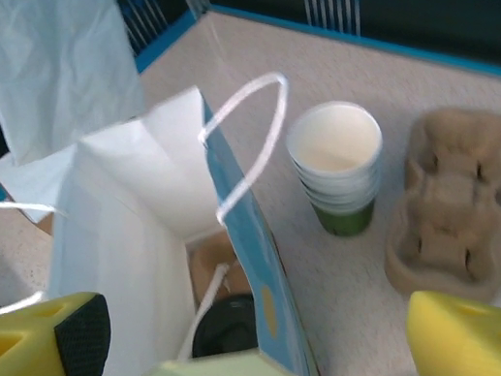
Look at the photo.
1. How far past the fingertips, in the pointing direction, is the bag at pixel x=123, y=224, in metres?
Looks like 0.224 metres.
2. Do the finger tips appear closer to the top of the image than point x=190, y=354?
Yes.
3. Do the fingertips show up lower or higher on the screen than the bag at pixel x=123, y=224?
The fingertips are lower in the frame.
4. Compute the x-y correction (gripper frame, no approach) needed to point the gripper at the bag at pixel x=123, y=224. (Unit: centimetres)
The gripper should go 11.9 centimetres to the left and 12.9 centimetres down.
